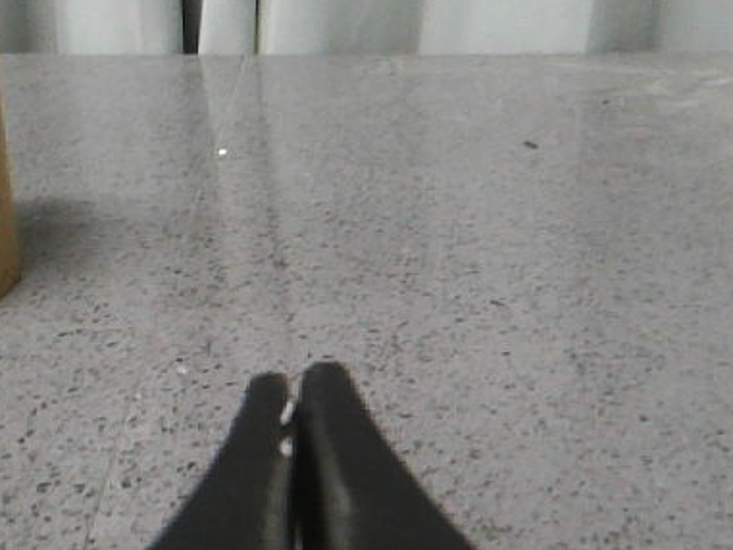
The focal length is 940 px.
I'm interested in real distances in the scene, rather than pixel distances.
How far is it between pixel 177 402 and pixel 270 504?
0.21 meters

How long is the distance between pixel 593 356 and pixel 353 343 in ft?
0.26

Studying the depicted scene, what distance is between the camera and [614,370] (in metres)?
0.32

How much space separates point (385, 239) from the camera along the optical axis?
0.40 m

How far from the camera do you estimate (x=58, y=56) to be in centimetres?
64.7

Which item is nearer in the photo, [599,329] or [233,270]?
[599,329]

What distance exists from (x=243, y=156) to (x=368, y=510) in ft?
1.35

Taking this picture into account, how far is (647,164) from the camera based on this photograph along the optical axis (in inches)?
18.84

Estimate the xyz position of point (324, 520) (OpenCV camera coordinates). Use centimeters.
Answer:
(-0.4, 2.1, 8.3)

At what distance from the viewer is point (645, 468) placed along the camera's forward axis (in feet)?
0.89

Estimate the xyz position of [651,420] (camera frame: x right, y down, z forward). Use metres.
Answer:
(0.083, 0.042, 0.292)

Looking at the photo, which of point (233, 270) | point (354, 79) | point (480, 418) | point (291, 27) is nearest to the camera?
point (480, 418)

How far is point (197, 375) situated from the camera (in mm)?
304

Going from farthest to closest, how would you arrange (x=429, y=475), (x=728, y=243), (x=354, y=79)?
(x=354, y=79), (x=728, y=243), (x=429, y=475)

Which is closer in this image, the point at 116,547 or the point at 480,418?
the point at 116,547

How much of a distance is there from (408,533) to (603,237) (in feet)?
1.11

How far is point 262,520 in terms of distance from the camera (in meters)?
0.08

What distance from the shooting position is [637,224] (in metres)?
0.41

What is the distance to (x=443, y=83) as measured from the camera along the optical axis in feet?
1.97

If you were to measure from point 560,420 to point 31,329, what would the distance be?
177 millimetres

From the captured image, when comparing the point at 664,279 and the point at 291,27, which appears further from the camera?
the point at 291,27

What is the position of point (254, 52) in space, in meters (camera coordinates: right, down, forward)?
(-0.080, -0.160, 0.669)

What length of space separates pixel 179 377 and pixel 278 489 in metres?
0.22
